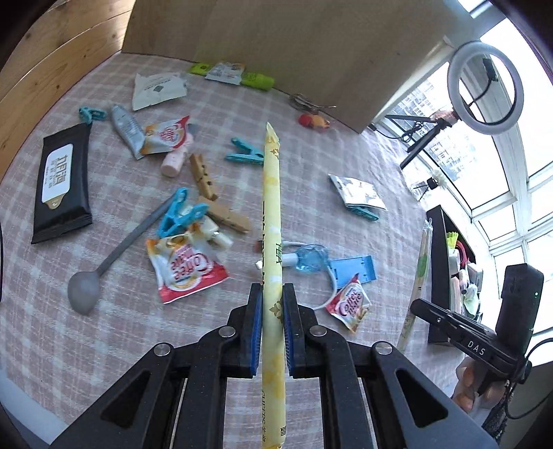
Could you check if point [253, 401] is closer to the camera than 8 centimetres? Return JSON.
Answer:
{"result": false}
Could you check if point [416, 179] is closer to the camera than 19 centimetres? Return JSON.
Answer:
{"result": false}
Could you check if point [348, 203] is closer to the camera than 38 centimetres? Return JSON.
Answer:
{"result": true}
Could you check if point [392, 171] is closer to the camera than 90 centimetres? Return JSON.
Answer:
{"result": true}
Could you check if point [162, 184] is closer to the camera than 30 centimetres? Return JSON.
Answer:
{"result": true}
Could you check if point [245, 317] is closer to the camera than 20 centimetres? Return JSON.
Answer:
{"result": true}
